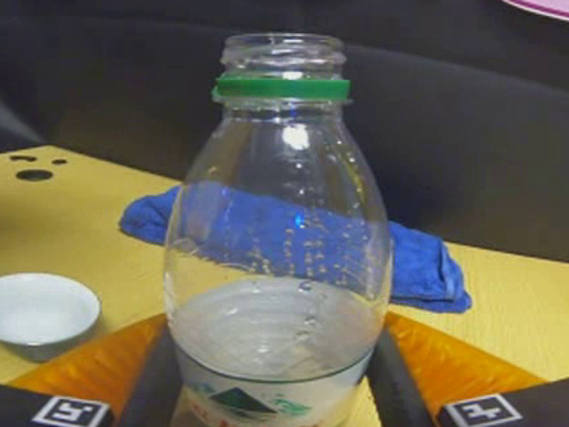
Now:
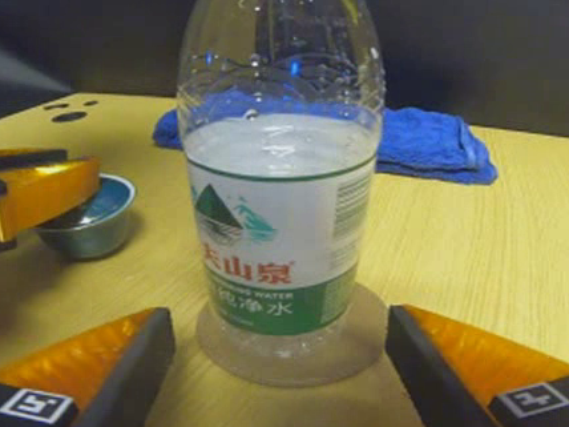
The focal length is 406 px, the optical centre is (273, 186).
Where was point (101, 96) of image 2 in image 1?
[72, 155]
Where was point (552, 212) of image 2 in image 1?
[525, 349]
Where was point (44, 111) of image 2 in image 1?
[10, 161]
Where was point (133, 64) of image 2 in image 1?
[114, 129]
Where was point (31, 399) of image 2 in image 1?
on the gripper
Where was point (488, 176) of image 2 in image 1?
[462, 306]
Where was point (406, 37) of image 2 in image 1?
[400, 145]
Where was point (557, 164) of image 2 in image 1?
[534, 292]
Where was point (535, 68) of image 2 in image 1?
[528, 191]
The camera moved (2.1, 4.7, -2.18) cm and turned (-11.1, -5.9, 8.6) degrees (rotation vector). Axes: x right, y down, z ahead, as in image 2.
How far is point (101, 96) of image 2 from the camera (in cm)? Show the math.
Match in image 1: (72, 155)
Lens distortion: too large to triangulate
Estimated depth ≈ 64.2 cm
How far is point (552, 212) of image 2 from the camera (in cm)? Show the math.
Match in image 1: (525, 349)
Lens distortion: too large to triangulate
Estimated depth ≈ 28.6 cm
